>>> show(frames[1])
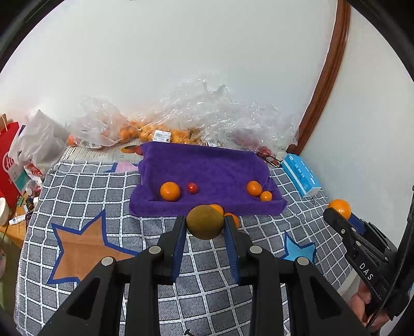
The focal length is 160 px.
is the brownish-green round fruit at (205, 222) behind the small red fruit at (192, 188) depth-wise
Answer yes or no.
No
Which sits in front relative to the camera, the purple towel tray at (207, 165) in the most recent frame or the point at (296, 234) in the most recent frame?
Between the point at (296, 234) in the most recent frame and the purple towel tray at (207, 165) in the most recent frame, the nearer to the camera turns out to be the point at (296, 234) in the most recent frame.
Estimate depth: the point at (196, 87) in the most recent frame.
Seen from the camera, the point at (196, 87) in the most recent frame lies at a depth of 39.2 cm.
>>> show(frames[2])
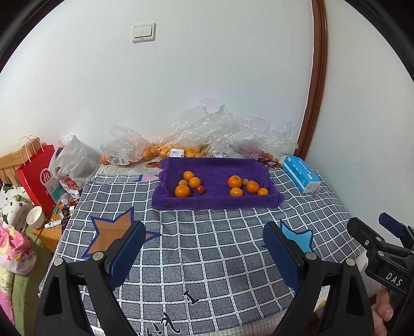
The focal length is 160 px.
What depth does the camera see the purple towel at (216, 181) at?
The distance from the camera to the purple towel at (216, 181) is 51.6 cm.
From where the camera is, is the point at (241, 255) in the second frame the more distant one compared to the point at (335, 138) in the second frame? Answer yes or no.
No
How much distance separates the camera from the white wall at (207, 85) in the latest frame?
The distance between the lens and the white wall at (207, 85) in the latest frame is 55.1 cm.
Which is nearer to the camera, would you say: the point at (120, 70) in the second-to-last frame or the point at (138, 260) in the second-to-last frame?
Comparing the point at (120, 70) in the second-to-last frame with the point at (138, 260) in the second-to-last frame, the nearer to the camera is the point at (138, 260) in the second-to-last frame.
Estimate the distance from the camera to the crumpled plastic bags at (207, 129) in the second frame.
From the lens, the crumpled plastic bags at (207, 129) in the second frame is about 60.1 cm away.
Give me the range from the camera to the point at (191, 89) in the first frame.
The range from the camera to the point at (191, 89) in the first frame is 39.9 cm.
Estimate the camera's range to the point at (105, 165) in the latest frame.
The camera's distance to the point at (105, 165) in the latest frame comes out to 54.7 cm.
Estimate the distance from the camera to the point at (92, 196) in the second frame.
The distance from the camera to the point at (92, 196) in the second frame is 39.9 cm.
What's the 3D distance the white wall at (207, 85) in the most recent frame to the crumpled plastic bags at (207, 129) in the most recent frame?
A string stretched from the white wall at (207, 85) in the most recent frame to the crumpled plastic bags at (207, 129) in the most recent frame would measure 18.1 cm.
